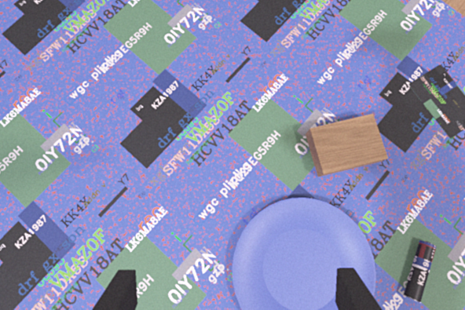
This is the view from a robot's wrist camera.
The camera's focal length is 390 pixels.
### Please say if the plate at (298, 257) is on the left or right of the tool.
Right

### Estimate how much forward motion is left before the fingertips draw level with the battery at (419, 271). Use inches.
10.0 inches

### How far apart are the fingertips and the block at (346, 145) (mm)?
327 millimeters

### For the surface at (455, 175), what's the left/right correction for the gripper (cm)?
Right by 27.1 centimeters

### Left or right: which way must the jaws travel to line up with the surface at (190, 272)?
Left

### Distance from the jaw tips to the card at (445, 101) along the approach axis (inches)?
14.0 inches

